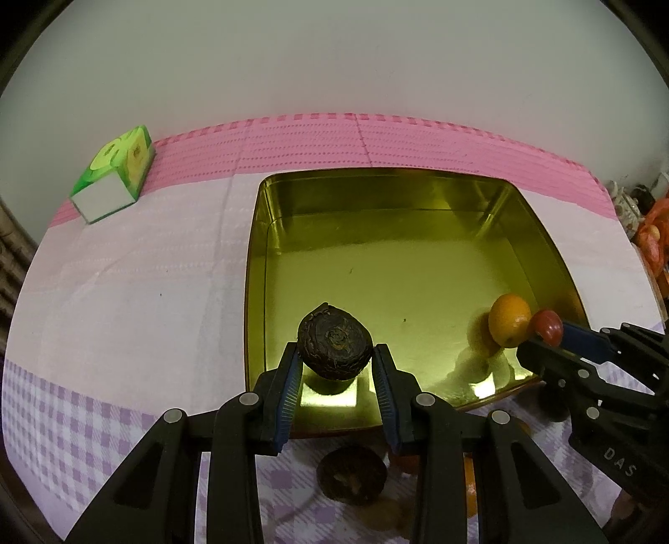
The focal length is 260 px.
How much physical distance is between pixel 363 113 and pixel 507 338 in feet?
1.223

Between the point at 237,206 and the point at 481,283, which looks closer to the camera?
the point at 481,283

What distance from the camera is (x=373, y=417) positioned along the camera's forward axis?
14.4cm

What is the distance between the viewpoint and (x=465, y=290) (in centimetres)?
19.1

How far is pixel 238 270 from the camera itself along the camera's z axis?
0.196m

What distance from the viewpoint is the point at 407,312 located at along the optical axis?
0.594 feet

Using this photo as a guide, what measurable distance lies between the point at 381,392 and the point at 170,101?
476 millimetres

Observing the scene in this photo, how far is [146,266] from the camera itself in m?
0.196

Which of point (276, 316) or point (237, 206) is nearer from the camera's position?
point (276, 316)

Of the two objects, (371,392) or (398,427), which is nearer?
(398,427)

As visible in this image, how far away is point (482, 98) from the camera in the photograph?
299 millimetres

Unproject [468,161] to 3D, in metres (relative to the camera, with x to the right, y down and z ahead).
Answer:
(0.186, -0.169, 0.293)

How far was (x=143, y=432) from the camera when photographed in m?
0.124

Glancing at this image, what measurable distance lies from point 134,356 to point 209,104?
373mm

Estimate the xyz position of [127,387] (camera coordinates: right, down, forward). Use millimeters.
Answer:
(-163, 82, 140)

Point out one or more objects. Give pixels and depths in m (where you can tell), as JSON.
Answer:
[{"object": "orange", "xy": [507, 320], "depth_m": 0.147}, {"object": "dark wrinkled fruit", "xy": [334, 341], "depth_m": 0.110}, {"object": "green tissue box", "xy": [112, 176]}, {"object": "gold tin tray", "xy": [376, 209], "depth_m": 0.228}]

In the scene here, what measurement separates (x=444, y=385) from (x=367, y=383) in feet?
0.177

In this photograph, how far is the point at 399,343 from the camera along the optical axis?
6.68 inches
